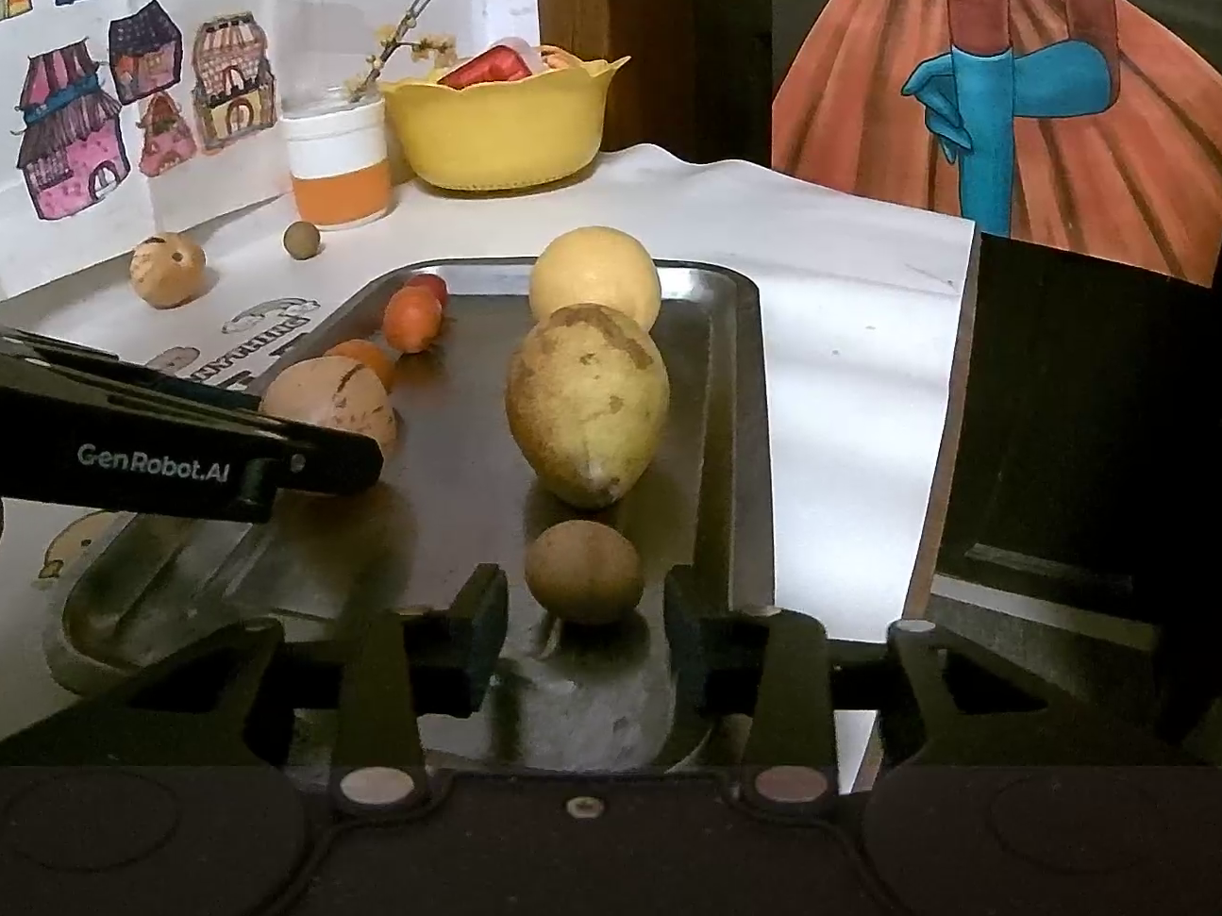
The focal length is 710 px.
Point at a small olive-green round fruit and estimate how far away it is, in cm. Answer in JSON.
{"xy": [579, 564], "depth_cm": 16.6}
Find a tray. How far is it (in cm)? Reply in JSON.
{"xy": [575, 701], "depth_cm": 15.5}
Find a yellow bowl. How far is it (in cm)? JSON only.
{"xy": [491, 134], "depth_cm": 50.3}
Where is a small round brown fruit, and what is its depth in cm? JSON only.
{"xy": [165, 271], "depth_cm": 38.2}
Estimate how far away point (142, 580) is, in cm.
19.1
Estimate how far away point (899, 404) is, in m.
0.264
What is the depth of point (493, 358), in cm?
31.2
